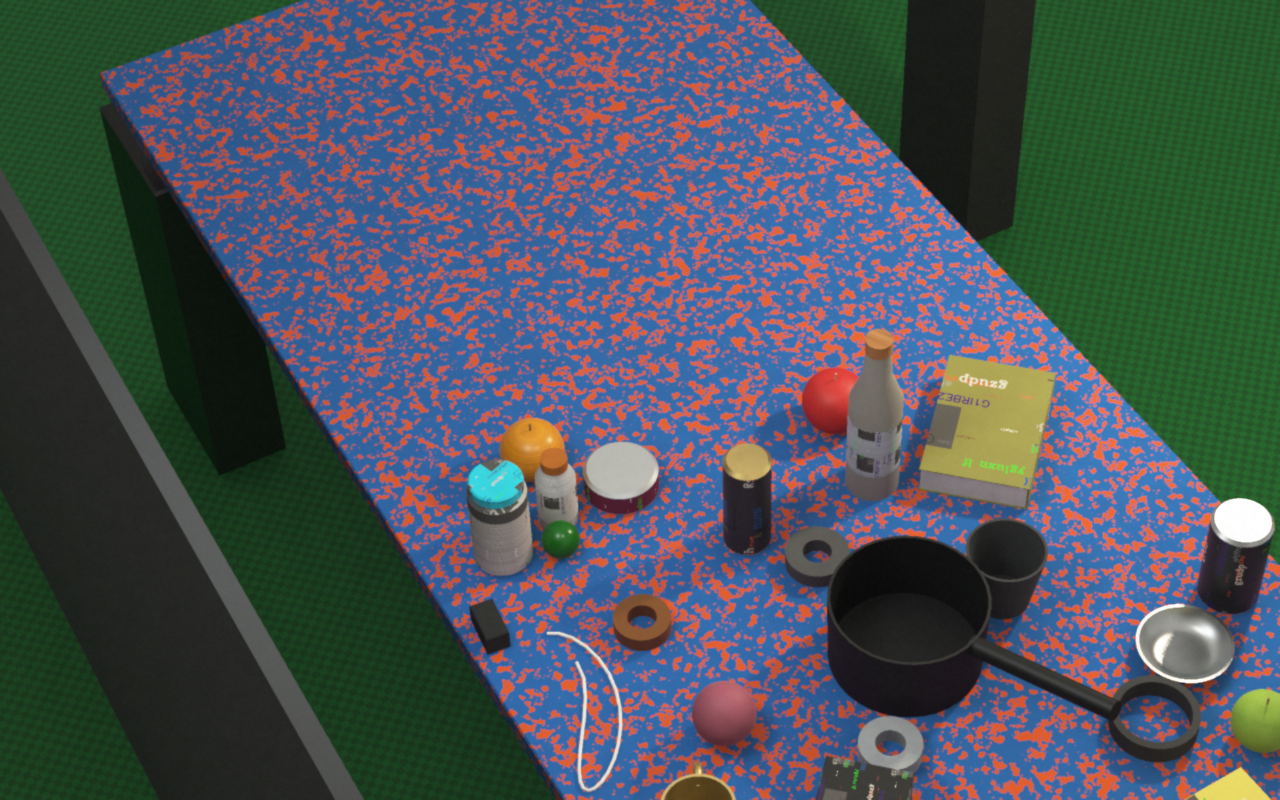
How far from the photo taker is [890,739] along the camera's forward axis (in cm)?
269.2

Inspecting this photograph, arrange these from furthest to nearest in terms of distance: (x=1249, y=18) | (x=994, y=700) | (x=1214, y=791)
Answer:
(x=1249, y=18) → (x=994, y=700) → (x=1214, y=791)

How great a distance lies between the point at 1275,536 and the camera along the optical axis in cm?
374.8

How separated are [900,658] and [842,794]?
232 mm

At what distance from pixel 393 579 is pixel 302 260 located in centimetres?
69.6

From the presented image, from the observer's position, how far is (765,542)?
9.377 ft

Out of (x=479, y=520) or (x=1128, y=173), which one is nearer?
(x=479, y=520)

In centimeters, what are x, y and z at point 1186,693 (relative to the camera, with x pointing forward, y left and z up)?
(269.3, -56.6, -30.4)

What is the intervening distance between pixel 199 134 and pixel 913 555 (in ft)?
3.815

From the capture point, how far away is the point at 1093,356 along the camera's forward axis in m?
3.999

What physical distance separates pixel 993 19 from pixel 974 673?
141.2 centimetres

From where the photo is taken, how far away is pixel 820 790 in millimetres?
2577

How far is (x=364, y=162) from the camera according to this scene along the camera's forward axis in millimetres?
3319

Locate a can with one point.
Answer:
(1235,556)

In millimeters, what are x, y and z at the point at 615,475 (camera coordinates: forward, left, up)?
(2904, 27, -84)

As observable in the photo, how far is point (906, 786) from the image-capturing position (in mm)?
2577

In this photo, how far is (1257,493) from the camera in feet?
12.480

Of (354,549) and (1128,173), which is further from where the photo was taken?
(1128,173)
